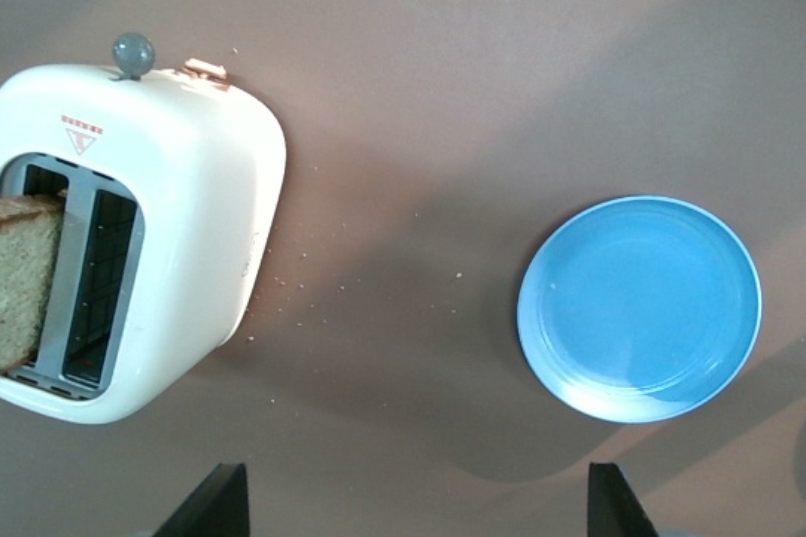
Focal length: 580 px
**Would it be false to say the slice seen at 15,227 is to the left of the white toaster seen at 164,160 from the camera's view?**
No

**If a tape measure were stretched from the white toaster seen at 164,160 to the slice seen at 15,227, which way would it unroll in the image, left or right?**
Left

